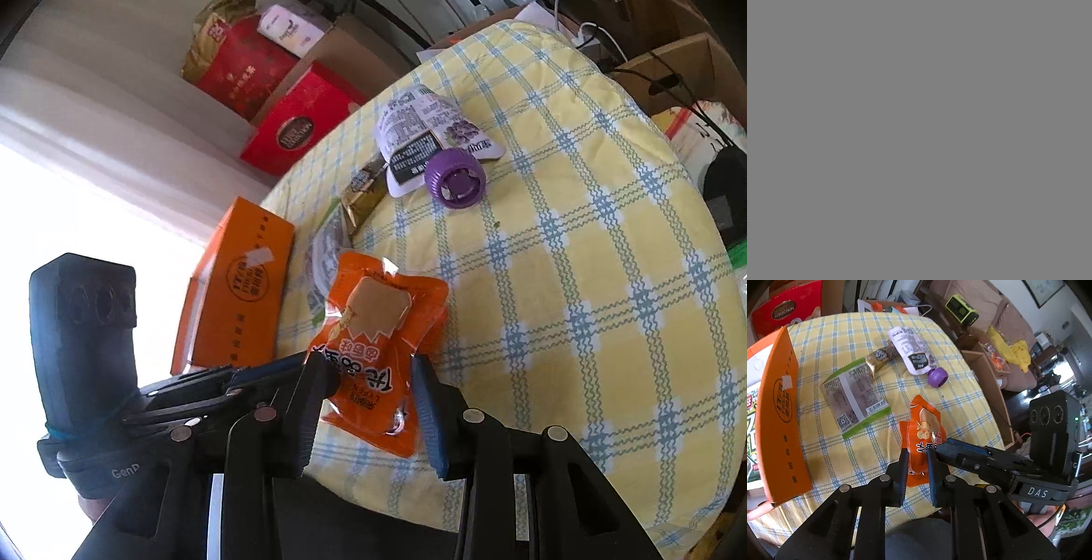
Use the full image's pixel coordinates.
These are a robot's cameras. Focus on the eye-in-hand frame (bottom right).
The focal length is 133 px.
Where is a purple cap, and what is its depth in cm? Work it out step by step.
Position in the image: (938, 378)
Opposite edges: (929, 385), (944, 369)
Size in the image = √((944 − 929)² + (385 − 369)²) = 22 px
True size ≈ 3.1 cm
Distance from the camera = focal length × true size ÷ size in the image = 133 × 3.1 ÷ 22 = 18.7 cm
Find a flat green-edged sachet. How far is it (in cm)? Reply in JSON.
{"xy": [855, 400], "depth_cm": 13.2}
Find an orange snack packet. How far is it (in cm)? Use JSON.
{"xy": [922, 439], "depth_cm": 12.4}
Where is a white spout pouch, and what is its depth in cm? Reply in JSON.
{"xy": [911, 349], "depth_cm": 17.0}
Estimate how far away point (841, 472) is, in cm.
11.5
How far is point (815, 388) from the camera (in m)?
0.130
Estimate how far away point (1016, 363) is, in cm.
77.8
